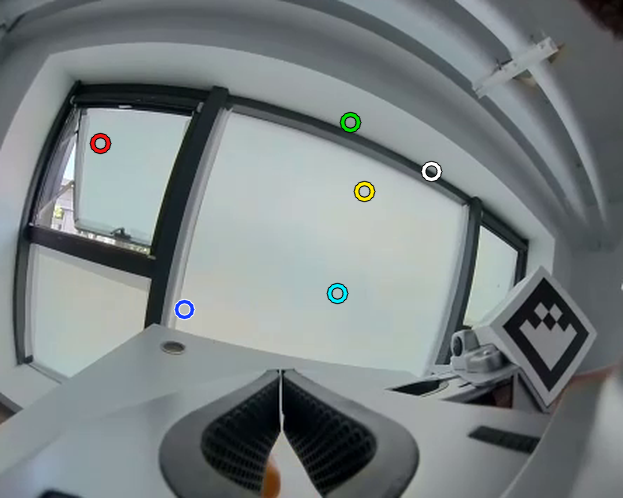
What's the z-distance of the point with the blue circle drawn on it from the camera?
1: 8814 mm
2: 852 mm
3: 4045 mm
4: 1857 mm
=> 2: 852 mm
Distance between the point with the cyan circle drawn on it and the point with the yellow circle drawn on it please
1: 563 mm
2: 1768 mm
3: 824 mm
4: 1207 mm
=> 1: 563 mm
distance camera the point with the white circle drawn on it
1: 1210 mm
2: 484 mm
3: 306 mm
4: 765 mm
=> 1: 1210 mm
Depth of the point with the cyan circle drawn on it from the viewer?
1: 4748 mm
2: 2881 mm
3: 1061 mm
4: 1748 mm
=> 3: 1061 mm
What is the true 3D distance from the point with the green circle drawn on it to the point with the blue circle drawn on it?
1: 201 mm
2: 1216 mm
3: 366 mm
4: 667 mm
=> 2: 1216 mm
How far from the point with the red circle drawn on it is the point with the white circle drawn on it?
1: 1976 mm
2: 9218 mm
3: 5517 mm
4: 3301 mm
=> 1: 1976 mm
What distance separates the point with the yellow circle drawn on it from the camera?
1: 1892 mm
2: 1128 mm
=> 2: 1128 mm
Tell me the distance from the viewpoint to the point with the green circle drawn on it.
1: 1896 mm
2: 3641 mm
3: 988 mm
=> 3: 988 mm
